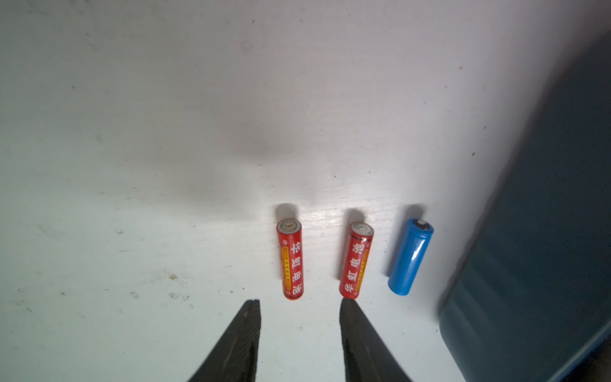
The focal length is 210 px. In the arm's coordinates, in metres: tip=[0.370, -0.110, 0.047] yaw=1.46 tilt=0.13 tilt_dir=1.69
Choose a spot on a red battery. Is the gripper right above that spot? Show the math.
Red battery: at (289, 227)
Spot straight below the gripper: (297, 266)
Gap right in the picture ≈ -0.003 m
Gap up in the picture ≈ 0.022 m
Picture right, in the arm's axes = (cos(yaw), sin(yaw)) = (cos(1.46), sin(1.46)) = (0.111, 0.994)
Picture up, in the arm's axes = (-sin(yaw), cos(yaw)) = (-0.994, 0.111)
Move = gap right × picture right + gap up × picture up = -0.003 × (0.111, 0.994) + 0.022 × (-0.994, 0.111) = (-0.022, -0.001) m
New position = tip + move = (0.370, -0.110) + (-0.022, -0.001) = (0.348, -0.111) m
Length of the move = √((-0.022)² + (-0.001)²) = 0.022 m
Lined up (within 0.02 m)? 0.022 ≥ 0.02, so no
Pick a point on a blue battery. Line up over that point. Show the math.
Blue battery: at (418, 231)
Spot straight below the gripper: (297, 266)
Gap right in the picture ≈ 0.068 m
Gap up in the picture ≈ 0.015 m
Picture right, in the arm's axes = (cos(yaw), sin(yaw)) = (cos(1.46), sin(1.46)) = (0.111, 0.994)
Picture up, in the arm's axes = (-sin(yaw), cos(yaw)) = (-0.994, 0.111)
Move = gap right × picture right + gap up × picture up = 0.068 × (0.111, 0.994) + 0.015 × (-0.994, 0.111) = (-0.007, 0.069) m
New position = tip + move = (0.370, -0.110) + (-0.007, 0.069) = (0.363, -0.041) m
Length of the move = √((-0.007)² + 0.069²) = 0.069 m
Lined up before moving (within 0.02 m)? 0.069 ≥ 0.02, so no
